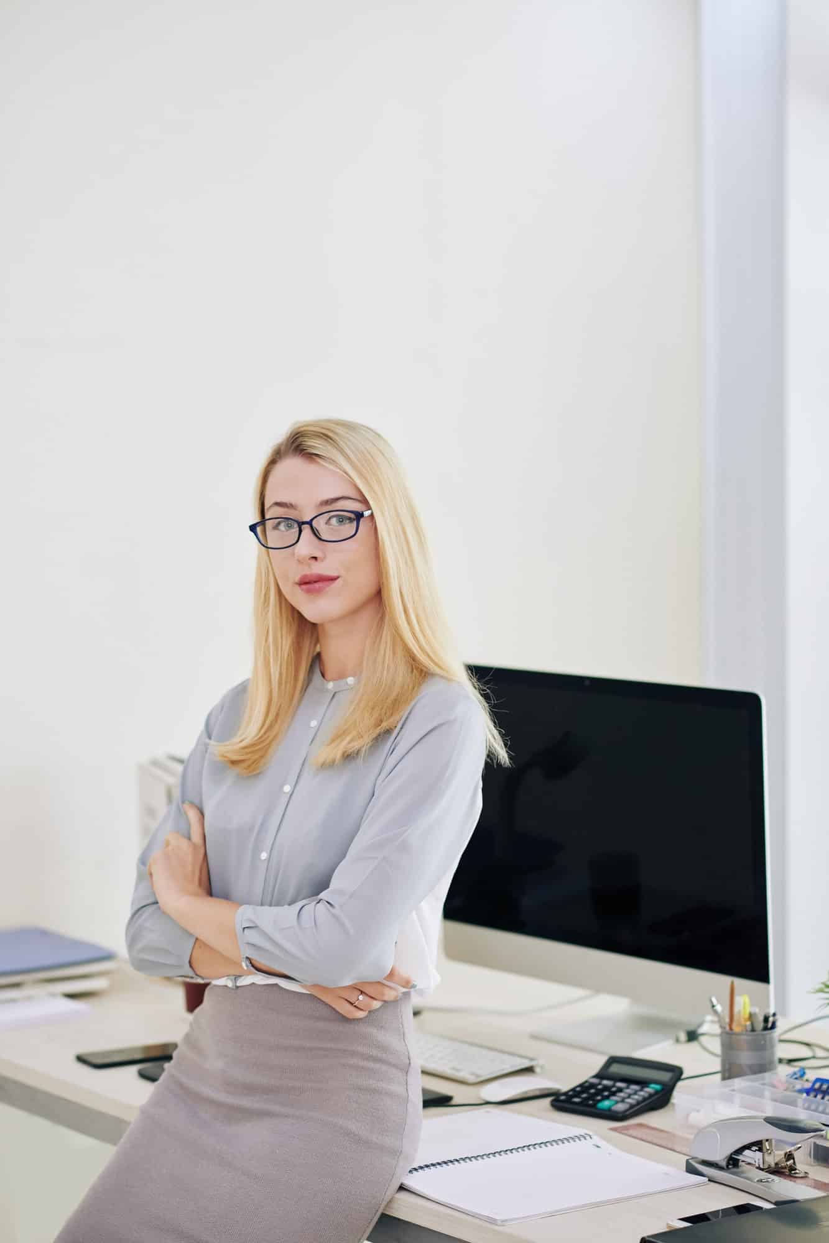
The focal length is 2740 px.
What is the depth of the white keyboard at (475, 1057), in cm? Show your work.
Endpoints: (415, 1041), (535, 1070)
Real size ≈ 16.6 cm
Apparent size = √((535 − 415)² + (1070 − 1041)²) = 123 px
Distance = focal length × real size / apparent size = 2740 × 16.6 / 123 = 369.8 cm
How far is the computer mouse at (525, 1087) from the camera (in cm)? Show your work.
Endpoints: (478, 1096), (558, 1084)
Real size ≈ 10.5 cm
Apparent size = √((558 − 478)² + (1096 − 1084)²) = 81 px
Distance = focal length × real size / apparent size = 2740 × 10.5 / 81 = 355.2 cm
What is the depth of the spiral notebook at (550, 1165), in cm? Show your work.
Endpoints: (423, 1121), (695, 1184)
Real size ≈ 33.4 cm
Apparent size = √((695 − 423)² + (1184 − 1121)²) = 279 px
Distance = focal length × real size / apparent size = 2740 × 33.4 / 279 = 328.0 cm
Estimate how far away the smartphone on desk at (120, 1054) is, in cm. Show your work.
Endpoints: (76, 1061), (176, 1048)
Real size ≈ 13.7 cm
Apparent size = √((176 − 76)² + (1061 − 1048)²) = 101 px
Distance = focal length × real size / apparent size = 2740 × 13.7 / 101 = 371.7 cm
